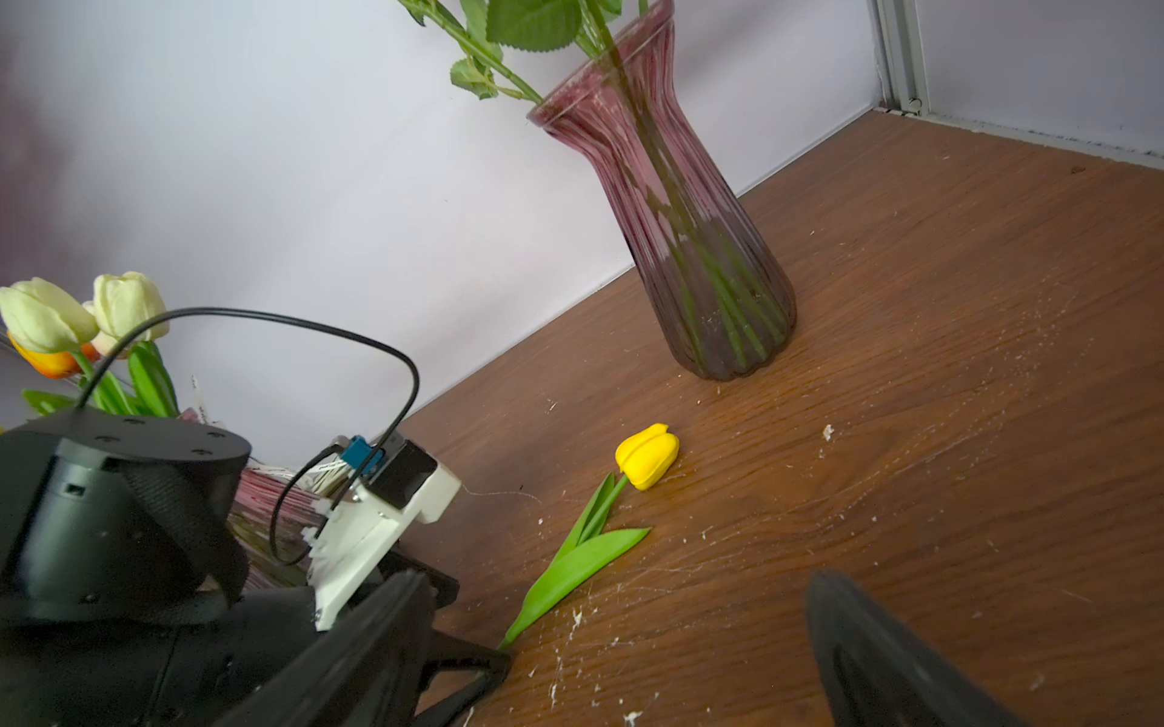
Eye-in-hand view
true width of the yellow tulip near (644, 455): 43 mm
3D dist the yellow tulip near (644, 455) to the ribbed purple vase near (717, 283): 121 mm
